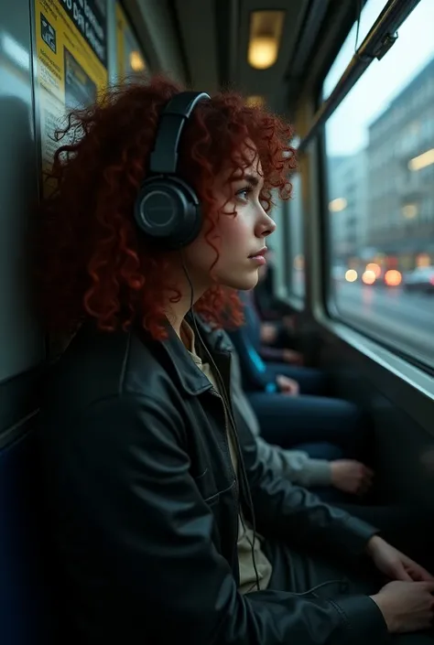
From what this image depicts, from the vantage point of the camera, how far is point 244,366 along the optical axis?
8.34 ft

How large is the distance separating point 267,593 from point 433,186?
1701 millimetres

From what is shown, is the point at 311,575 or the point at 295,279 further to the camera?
the point at 295,279

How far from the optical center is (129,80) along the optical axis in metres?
1.14

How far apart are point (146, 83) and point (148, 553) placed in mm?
808

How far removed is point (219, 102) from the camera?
94 cm

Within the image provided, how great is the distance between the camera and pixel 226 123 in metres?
0.90

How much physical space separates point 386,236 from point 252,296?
1.11 m

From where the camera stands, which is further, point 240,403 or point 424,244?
point 424,244

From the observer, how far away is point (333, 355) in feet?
10.3

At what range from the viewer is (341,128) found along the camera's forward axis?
333 centimetres

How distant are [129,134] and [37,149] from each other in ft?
0.79

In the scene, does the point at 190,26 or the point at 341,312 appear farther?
the point at 341,312

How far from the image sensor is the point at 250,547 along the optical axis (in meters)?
1.17

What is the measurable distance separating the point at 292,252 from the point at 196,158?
19.0ft

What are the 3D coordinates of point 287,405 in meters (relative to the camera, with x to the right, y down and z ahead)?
(0.31, 0.37, 2.39)

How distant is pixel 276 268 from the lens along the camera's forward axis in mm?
6840

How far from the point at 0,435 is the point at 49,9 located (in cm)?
85

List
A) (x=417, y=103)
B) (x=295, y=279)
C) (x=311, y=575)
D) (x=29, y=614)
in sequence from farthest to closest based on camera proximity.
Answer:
(x=295, y=279) → (x=417, y=103) → (x=311, y=575) → (x=29, y=614)

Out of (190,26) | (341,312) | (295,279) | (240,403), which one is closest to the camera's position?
(240,403)

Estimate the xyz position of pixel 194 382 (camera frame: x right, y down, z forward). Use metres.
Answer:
(-0.04, 0.10, 0.90)

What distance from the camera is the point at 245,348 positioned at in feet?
8.24

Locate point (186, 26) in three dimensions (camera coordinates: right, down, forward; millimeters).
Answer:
(-146, -1412, 2562)
